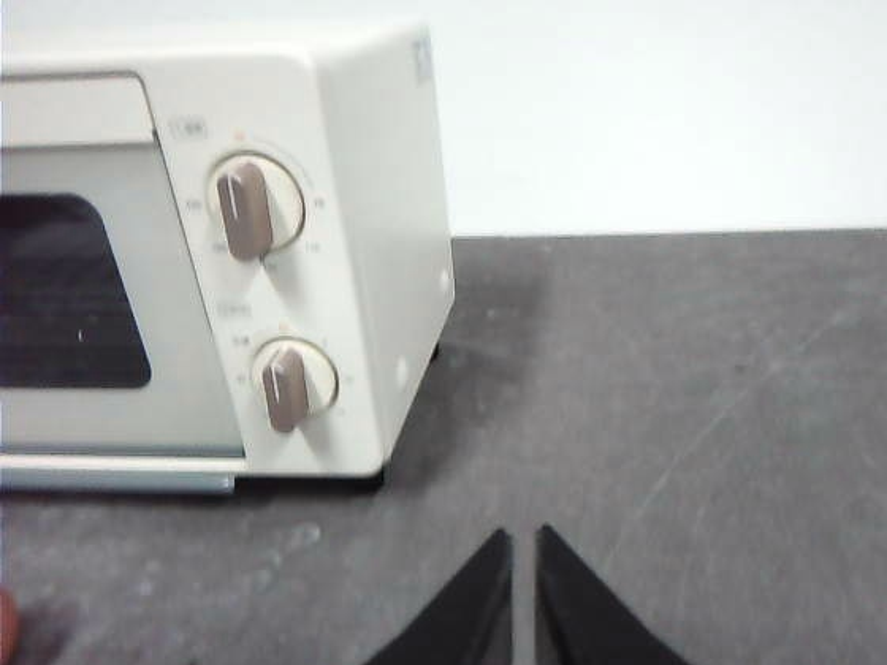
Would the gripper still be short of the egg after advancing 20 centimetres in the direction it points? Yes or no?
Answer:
no
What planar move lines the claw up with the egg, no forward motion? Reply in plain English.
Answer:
19.1 centimetres left and 10.6 centimetres down.
